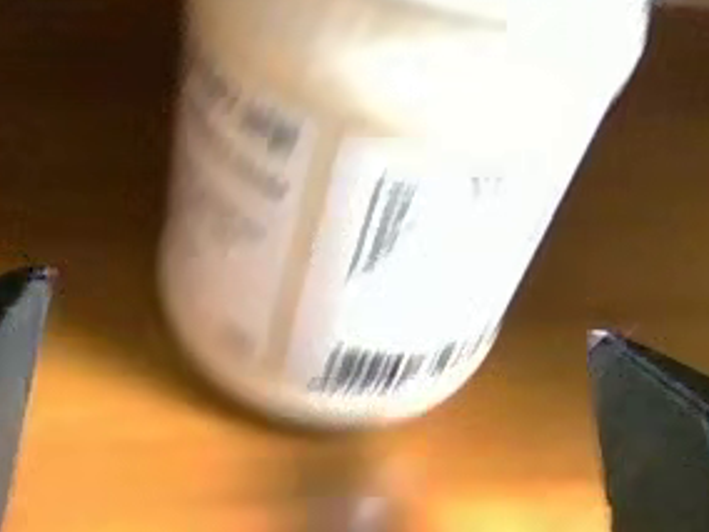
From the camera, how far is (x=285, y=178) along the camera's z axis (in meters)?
0.11

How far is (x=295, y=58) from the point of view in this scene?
0.10 metres

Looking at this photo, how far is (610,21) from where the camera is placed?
0.346 ft

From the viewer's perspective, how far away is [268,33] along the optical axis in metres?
0.10

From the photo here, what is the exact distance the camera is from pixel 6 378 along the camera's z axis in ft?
0.30

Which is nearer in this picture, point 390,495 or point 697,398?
point 697,398

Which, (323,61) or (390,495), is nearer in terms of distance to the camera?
(323,61)

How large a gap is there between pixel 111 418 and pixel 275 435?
2.4 cm

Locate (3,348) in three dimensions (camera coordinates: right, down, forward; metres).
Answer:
(-0.033, 0.008, 0.089)

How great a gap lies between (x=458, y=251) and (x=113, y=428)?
0.06m

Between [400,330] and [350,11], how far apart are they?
0.04 metres

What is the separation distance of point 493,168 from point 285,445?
5.4 cm

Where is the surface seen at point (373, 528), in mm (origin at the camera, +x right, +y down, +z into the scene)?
(2, 36, 135)

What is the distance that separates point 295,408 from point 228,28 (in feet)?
0.18

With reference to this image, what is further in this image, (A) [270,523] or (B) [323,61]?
(A) [270,523]

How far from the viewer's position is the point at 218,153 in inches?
4.68

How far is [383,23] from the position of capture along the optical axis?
99mm

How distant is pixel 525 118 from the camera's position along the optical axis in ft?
0.35

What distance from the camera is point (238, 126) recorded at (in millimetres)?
114

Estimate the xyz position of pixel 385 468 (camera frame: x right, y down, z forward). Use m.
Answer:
(0.004, 0.029, 0.142)

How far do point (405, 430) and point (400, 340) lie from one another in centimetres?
2.2
